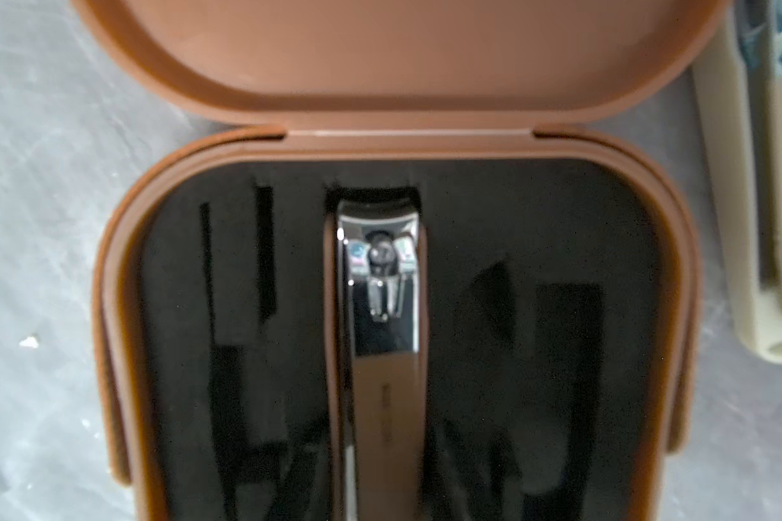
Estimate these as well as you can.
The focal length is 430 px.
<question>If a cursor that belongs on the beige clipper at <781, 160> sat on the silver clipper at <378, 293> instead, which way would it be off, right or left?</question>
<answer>left</answer>
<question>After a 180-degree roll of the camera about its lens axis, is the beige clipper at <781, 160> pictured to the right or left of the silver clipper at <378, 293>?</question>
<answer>left</answer>
